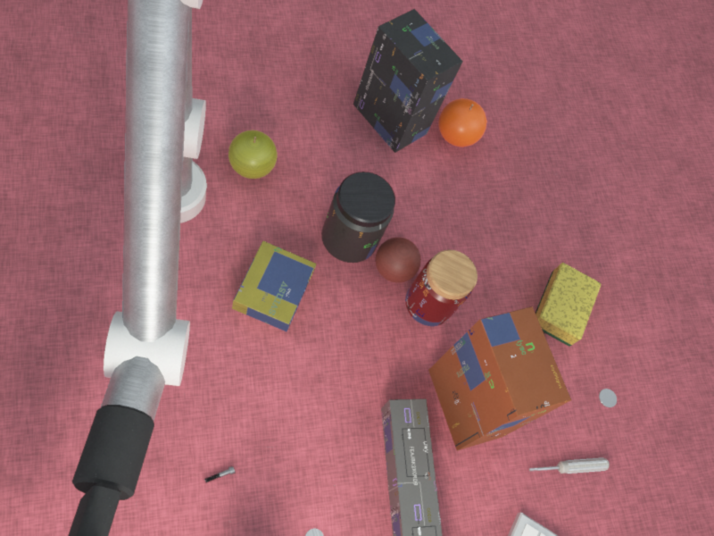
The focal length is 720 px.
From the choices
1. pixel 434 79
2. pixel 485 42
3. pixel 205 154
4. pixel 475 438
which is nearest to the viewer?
pixel 475 438

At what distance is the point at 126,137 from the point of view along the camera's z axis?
617 mm

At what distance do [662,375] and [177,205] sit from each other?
0.68 m

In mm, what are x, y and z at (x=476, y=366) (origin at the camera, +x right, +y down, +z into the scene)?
(126, 104, 762)

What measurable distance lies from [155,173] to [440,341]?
44.1cm

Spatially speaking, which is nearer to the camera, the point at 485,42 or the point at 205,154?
the point at 205,154

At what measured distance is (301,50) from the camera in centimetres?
106.0

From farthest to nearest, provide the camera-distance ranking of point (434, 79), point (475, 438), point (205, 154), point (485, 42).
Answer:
point (485, 42) > point (205, 154) > point (434, 79) > point (475, 438)

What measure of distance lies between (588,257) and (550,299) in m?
0.12

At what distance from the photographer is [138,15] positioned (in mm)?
572

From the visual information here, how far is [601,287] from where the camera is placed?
1.00m

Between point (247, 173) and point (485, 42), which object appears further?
point (485, 42)

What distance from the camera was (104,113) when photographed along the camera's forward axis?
94.9cm

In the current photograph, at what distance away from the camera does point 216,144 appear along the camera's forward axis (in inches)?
37.96

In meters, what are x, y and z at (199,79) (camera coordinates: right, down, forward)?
(-0.219, -0.261, 1.002)

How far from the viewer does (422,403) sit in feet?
2.71

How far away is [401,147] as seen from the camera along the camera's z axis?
101.7 cm

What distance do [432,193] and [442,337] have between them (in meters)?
0.21

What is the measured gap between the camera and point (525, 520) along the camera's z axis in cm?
82.5

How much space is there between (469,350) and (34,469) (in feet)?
1.56

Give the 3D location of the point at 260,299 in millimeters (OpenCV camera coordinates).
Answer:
(-115, 38, 855)

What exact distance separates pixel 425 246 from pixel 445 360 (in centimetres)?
18.9

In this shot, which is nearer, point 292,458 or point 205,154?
point 292,458
